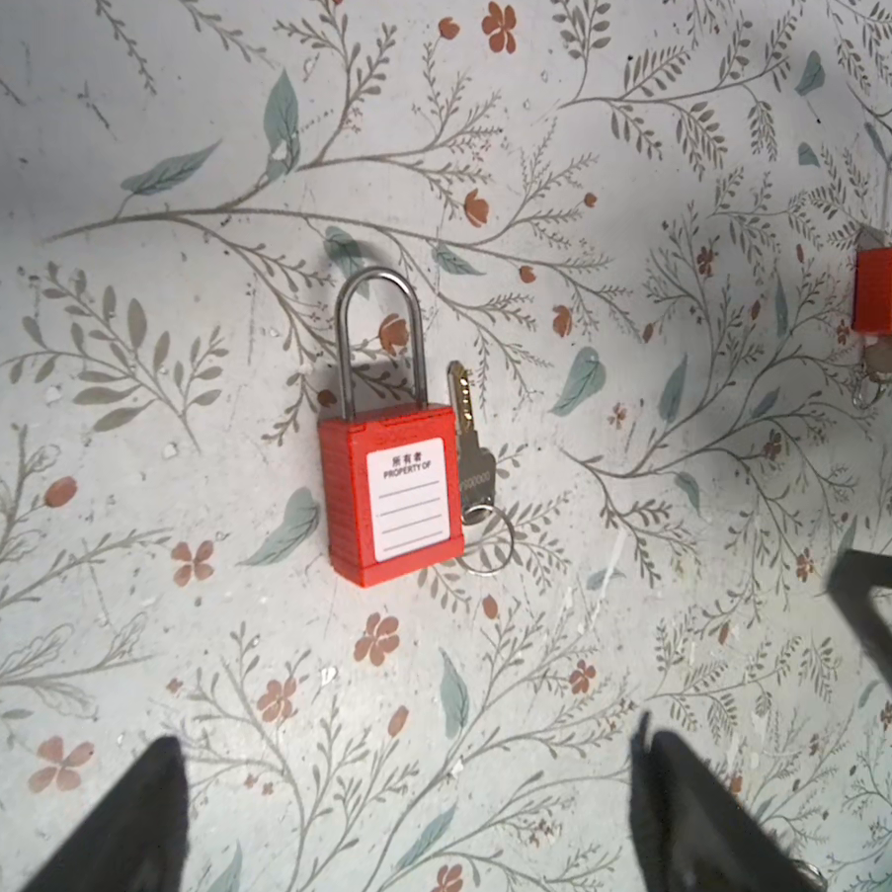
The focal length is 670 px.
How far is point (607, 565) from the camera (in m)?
0.28
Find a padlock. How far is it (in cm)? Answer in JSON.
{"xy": [387, 454], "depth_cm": 19.3}
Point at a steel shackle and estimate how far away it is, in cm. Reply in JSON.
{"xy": [367, 274], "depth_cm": 19.7}
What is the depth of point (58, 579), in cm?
16.5
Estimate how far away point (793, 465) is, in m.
0.36
